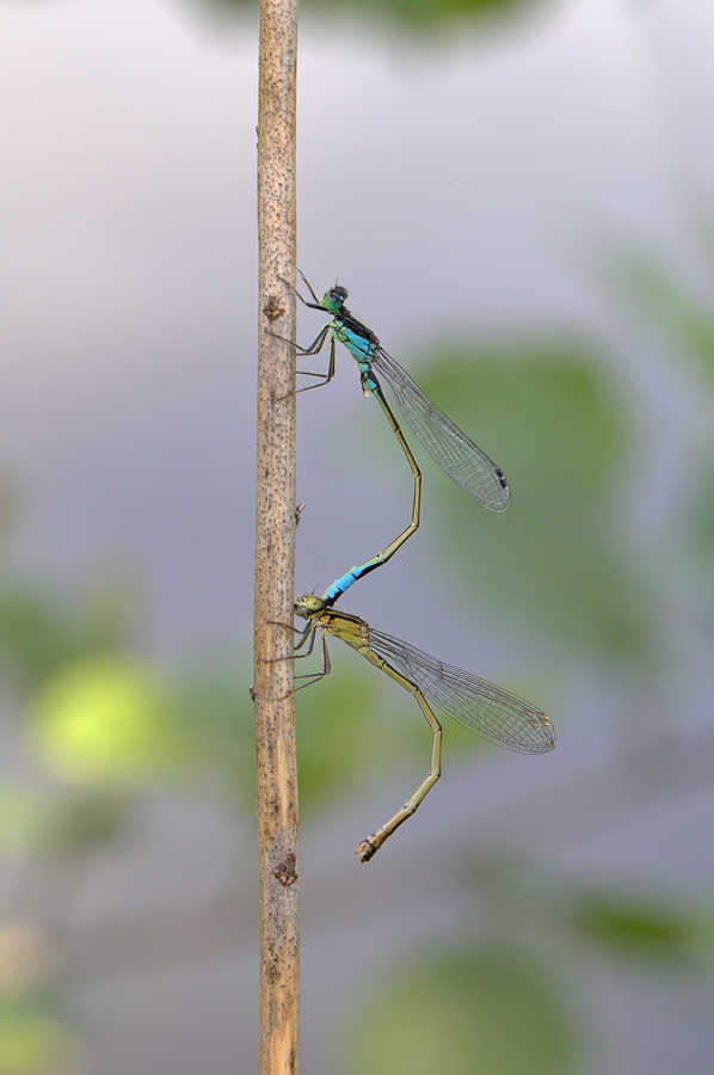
**Question:** Distance from the mating damselfly pair at column 381, row 646 to pixel column 331, row 765?
**Answer:** About 1.5 cm

**Question:** What depth does the camera see the mating damselfly pair at column 381, row 646 at?
**Answer:** About 12.6 cm

**Question:** Looking at this photo, what's the depth of pixel column 285, row 867?
**Answer:** About 9.1 cm

